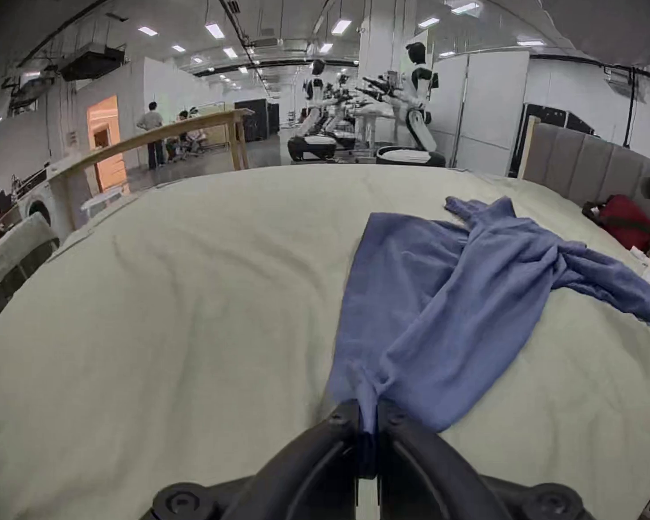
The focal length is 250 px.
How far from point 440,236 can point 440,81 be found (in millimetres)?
4092

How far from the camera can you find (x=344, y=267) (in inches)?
11.71

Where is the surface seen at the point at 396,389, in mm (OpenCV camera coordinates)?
(44, 81, 140)

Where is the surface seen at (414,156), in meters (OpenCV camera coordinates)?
(0.851, -1.059, 2.303)

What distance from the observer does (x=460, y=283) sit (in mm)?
234

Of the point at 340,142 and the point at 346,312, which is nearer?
the point at 346,312

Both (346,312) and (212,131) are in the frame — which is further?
(212,131)

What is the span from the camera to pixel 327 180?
2.282 feet

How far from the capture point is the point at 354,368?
0.169 m

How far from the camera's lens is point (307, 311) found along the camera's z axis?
23.5 centimetres

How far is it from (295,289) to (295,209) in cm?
25.5

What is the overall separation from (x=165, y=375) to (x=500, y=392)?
10.70 inches

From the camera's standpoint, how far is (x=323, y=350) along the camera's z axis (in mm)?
193

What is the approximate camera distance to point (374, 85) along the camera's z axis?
76.09 inches

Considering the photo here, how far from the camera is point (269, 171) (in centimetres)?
85.3

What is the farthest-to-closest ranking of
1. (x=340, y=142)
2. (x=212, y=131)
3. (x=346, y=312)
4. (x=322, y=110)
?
(x=212, y=131) → (x=340, y=142) → (x=322, y=110) → (x=346, y=312)

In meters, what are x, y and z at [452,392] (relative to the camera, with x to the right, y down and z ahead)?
(0.088, 0.092, 0.144)

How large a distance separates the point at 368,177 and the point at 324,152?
9.995 feet

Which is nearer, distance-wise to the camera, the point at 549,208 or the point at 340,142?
the point at 549,208

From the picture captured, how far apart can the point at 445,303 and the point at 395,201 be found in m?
0.362

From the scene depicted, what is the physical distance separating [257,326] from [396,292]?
0.137 m

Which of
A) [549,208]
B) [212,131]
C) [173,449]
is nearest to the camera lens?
[173,449]

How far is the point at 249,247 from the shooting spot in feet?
1.161
